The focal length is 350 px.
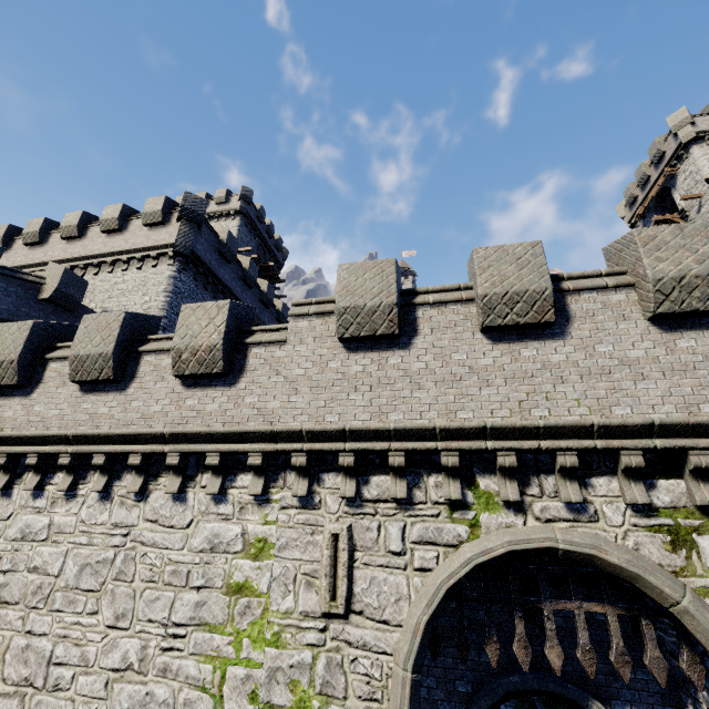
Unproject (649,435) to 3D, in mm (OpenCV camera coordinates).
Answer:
(5052, 1393, 6066)

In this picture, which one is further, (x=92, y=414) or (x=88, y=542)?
(x=92, y=414)

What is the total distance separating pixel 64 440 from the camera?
8.66m

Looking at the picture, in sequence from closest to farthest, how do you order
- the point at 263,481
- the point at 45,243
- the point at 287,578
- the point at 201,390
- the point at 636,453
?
the point at 636,453 < the point at 287,578 < the point at 263,481 < the point at 201,390 < the point at 45,243

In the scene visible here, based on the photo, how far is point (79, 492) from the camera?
27.9 ft

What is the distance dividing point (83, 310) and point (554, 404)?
22.1m

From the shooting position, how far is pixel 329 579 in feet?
21.3

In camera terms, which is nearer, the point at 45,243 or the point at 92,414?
the point at 92,414

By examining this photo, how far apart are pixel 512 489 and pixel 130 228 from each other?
2423 cm

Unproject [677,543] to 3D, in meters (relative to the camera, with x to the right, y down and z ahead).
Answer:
(5.22, 3.06, 5.73)

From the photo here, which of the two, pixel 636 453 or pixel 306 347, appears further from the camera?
pixel 306 347

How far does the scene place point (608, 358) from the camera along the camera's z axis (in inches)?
260

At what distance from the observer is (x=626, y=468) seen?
6012 mm

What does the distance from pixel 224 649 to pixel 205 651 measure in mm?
385

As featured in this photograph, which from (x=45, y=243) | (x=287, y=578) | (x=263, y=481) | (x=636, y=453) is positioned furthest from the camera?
(x=45, y=243)

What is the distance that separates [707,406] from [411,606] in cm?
605

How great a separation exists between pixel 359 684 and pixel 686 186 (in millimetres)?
42726

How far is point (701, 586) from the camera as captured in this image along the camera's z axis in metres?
5.47

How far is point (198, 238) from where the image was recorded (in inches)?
829

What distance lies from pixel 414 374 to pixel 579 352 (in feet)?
10.3

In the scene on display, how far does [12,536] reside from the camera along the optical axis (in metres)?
8.44

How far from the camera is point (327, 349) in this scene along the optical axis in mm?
7977

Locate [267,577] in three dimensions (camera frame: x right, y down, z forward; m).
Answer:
(-1.69, 4.33, 6.88)
